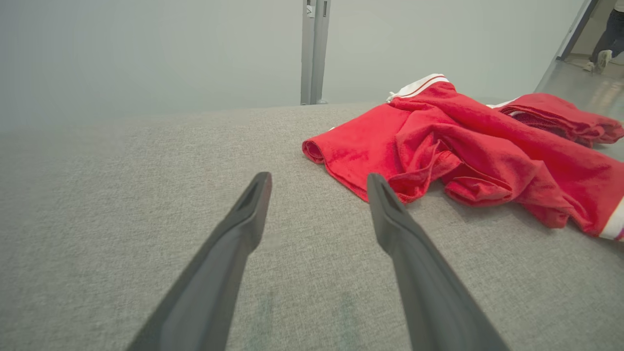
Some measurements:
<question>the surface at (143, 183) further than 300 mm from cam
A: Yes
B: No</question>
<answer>B</answer>
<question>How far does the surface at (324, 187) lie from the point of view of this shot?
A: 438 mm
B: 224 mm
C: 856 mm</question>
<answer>B</answer>
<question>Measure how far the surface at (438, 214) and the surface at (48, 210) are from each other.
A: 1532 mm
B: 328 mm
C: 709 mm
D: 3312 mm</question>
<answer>B</answer>
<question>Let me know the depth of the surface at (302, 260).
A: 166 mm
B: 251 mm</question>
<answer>A</answer>
